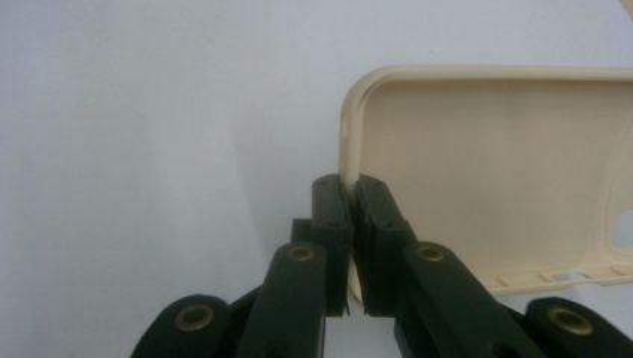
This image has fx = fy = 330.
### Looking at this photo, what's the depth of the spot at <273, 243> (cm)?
Estimated at 16.3 centimetres.

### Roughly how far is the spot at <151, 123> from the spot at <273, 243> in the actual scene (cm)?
Estimated: 9.1 centimetres.

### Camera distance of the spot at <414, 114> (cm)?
It's roughly 9.7 centimetres from the lens.

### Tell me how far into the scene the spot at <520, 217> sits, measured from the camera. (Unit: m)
Roughly 0.107 metres from the viewpoint.

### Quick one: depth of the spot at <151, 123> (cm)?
Approximately 17.0 centimetres.

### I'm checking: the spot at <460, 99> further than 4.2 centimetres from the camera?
Yes.

